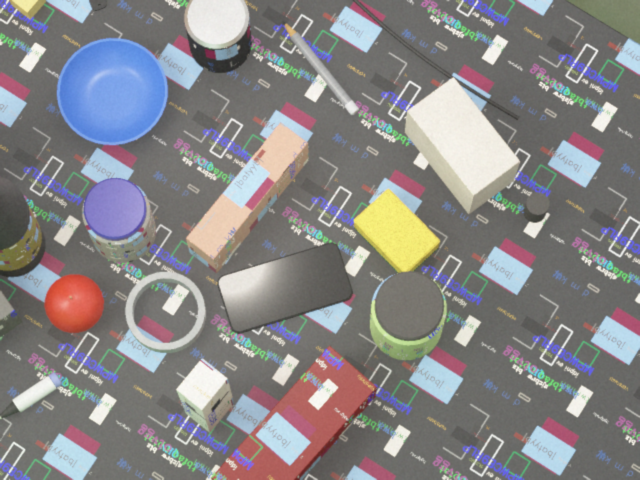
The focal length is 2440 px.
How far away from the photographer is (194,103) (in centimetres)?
288.2

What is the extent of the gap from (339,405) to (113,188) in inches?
13.78

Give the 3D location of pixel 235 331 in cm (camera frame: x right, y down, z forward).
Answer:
(-9.7, 10.5, 281.7)

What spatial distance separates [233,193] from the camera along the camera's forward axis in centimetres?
277.5

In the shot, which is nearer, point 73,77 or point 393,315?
point 393,315

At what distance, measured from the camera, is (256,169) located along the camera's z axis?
2781 mm

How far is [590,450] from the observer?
2.794 m

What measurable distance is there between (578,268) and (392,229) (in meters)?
0.223

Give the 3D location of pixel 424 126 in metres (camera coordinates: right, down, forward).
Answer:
(0.119, -0.129, 2.774)

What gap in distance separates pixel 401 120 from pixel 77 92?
38.3 cm

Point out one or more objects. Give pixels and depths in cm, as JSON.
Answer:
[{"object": "bowl", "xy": [112, 91], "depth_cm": 288.1}, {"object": "cylinder", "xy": [536, 207], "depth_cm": 280.9}]

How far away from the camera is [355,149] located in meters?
2.870

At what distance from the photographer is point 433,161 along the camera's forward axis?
2.834 metres

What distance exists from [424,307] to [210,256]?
0.253 meters

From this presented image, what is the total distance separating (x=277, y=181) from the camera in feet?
9.130

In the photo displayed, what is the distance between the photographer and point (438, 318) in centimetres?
269.7
